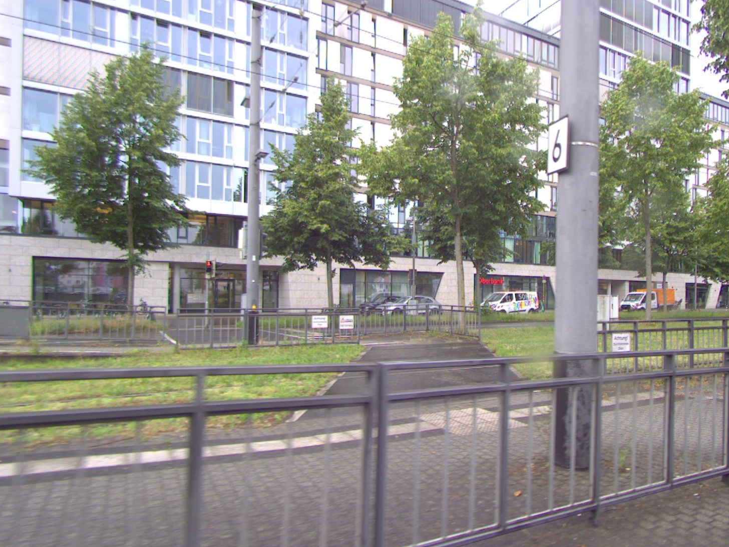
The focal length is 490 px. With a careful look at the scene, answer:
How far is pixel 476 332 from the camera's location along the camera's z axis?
15.0 m

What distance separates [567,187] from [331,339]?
30.4 ft

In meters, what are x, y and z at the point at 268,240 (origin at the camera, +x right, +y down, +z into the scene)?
(-5.30, -1.75, 28.29)

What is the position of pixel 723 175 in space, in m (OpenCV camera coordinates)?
(19.53, -5.15, 25.34)

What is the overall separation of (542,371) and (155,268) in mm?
33474

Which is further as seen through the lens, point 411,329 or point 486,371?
point 411,329

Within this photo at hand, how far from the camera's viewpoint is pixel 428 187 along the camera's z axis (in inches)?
665

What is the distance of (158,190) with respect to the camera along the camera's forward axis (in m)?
24.4

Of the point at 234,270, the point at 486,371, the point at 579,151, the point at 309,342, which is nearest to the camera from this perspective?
the point at 579,151

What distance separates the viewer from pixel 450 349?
1090cm

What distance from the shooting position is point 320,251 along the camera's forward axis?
27.7 meters

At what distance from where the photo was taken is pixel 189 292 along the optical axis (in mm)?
38632

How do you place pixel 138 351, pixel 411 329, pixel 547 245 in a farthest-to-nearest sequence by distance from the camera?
pixel 547 245, pixel 411 329, pixel 138 351

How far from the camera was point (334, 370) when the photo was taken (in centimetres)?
822

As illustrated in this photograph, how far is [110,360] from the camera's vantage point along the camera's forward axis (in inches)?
374

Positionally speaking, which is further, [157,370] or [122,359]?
[122,359]

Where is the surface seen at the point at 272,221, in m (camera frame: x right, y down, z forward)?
(-4.80, -2.65, 26.64)

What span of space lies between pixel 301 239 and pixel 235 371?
21312 mm

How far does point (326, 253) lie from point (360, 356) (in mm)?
17489

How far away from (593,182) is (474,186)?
1397 cm

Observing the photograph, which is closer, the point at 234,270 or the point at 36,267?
the point at 36,267

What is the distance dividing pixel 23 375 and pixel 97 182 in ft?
58.7

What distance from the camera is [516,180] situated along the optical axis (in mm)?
16818
